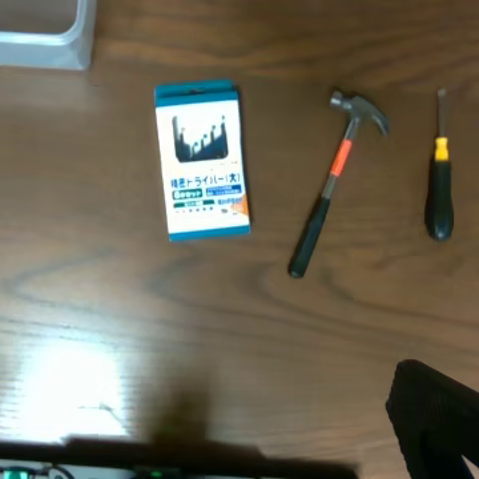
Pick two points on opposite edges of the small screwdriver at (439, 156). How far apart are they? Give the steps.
Actual span ≈ 15.0 cm
Edge pixels: (439, 89), (439, 240)
Apparent span = 240 - 89 = 151 px
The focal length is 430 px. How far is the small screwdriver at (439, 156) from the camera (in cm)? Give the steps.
Distance = focal length * actual span / apparent span = 430 * 15.0 / 151 = 42.7 cm
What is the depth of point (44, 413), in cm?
42.2
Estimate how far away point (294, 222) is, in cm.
42.5
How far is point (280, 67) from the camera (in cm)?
42.2
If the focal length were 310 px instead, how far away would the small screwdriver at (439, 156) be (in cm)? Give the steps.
Distance = focal length * actual span / apparent span = 310 * 15.0 / 151 = 30.8 cm
